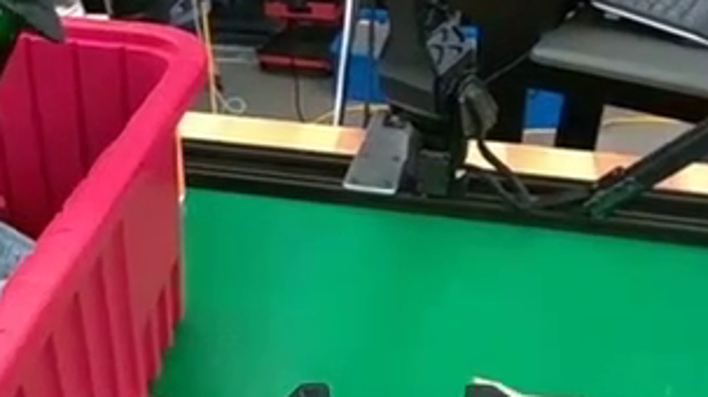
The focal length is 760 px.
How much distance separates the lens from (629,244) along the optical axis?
69.0 centimetres

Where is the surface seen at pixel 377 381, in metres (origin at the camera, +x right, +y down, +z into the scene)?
(0.016, 0.129, 0.523)

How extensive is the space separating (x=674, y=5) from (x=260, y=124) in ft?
1.786

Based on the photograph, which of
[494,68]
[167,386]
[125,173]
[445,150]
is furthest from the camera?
[494,68]

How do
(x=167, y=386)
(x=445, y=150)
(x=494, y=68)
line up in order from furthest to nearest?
1. (x=494, y=68)
2. (x=445, y=150)
3. (x=167, y=386)

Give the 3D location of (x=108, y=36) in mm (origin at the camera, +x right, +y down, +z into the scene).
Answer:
(-162, -106, 505)

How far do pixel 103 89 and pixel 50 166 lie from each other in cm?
7.9

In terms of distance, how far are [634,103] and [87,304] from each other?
744mm

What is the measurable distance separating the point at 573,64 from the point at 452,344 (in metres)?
0.495

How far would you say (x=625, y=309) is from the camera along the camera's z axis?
1.985ft

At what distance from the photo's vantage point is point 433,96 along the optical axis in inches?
25.50

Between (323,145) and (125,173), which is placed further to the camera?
(323,145)

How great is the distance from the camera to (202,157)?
78.8 centimetres

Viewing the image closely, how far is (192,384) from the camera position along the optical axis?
51.3 cm

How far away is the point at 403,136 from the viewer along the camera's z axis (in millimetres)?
802

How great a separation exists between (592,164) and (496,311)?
0.278m

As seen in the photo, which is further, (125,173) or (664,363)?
(664,363)

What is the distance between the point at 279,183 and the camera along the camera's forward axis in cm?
74.7

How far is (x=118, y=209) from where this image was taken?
33.6 centimetres

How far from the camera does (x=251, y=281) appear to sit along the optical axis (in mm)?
621

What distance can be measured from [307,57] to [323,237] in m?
2.713

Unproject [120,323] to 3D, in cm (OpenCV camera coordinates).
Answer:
(-12.9, 6.9, 40.7)

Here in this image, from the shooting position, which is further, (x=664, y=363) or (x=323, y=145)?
(x=323, y=145)
